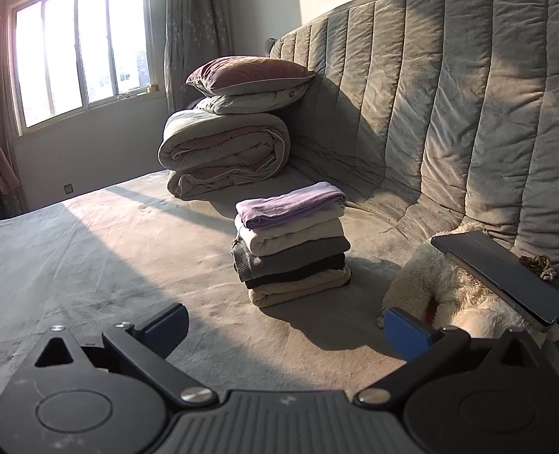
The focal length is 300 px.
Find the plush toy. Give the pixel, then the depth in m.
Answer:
[467, 289], 0.390 m

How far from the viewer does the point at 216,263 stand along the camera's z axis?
0.683m

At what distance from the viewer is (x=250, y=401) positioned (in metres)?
0.053

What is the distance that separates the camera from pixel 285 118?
1.240m

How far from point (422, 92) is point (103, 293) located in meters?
0.893

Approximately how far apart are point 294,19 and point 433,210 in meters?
1.224

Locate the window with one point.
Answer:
(79, 49)

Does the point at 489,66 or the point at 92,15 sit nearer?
the point at 489,66

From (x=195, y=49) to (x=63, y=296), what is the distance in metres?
2.216

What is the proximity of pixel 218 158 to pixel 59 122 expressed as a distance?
6.417ft

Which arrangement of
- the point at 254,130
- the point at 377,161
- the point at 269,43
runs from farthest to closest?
the point at 269,43
the point at 254,130
the point at 377,161

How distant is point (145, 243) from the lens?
80.9 cm

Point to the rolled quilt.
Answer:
[223,147]

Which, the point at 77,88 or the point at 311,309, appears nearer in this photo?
the point at 311,309

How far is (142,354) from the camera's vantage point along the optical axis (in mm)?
68

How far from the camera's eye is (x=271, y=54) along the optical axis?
1.412 m

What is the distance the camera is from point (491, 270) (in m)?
0.372

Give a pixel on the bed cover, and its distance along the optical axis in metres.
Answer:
(79,249), 0.824 metres

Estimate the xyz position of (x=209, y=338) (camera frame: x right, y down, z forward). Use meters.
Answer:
(-0.117, 0.187, 0.477)

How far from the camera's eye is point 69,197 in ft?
7.235

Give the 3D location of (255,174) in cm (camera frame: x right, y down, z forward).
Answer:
(-9.0, -19.8, 113.9)

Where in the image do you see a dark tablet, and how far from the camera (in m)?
(504, 275), 0.360 m
